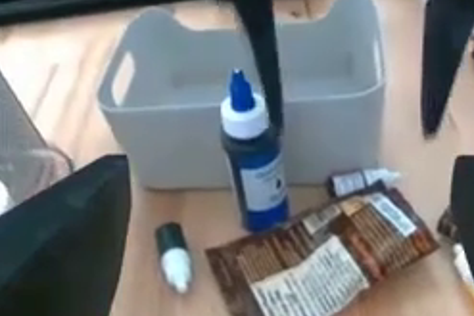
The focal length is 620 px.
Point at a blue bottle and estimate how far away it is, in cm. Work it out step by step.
Location: (248, 135)
Endpoints: (227, 156), (280, 143)
Size in pixels = √((280 - 227)² + (156 - 143)²) = 55 px
Real size ≈ 3.2 cm
Distance = focal length × real size / size in pixels = 620 × 3.2 / 55 = 36.1 cm
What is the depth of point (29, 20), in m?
0.698
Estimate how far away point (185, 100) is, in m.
0.527
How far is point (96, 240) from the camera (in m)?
0.089
